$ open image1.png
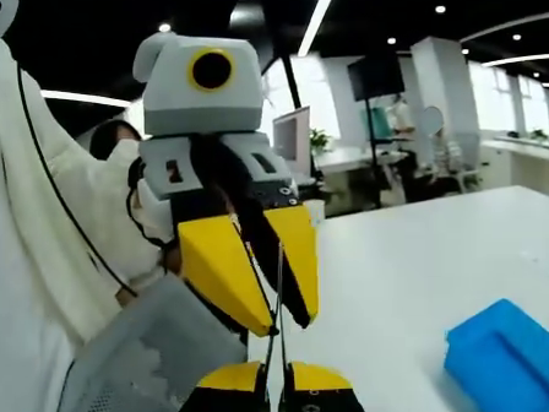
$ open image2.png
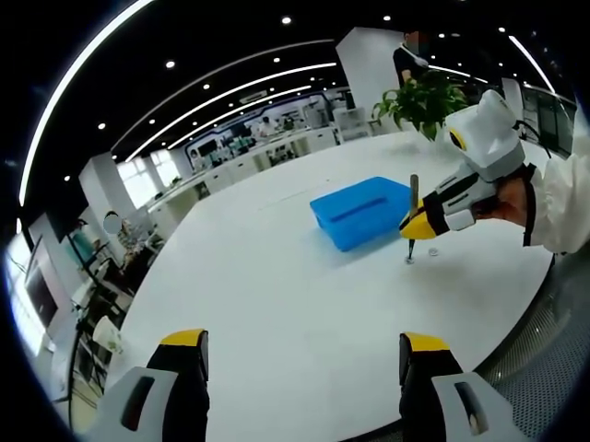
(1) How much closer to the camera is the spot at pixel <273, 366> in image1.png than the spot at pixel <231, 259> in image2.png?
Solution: 10.3 centimetres
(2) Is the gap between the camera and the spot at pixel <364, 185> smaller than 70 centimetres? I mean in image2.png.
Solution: Yes
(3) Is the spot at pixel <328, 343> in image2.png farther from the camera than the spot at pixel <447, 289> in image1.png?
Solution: No
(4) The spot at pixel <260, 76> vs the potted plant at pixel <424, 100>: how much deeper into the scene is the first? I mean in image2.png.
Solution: 281.9 centimetres
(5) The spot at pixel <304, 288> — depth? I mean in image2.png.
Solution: 26.9 centimetres
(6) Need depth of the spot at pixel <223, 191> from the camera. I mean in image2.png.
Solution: 97.8 centimetres
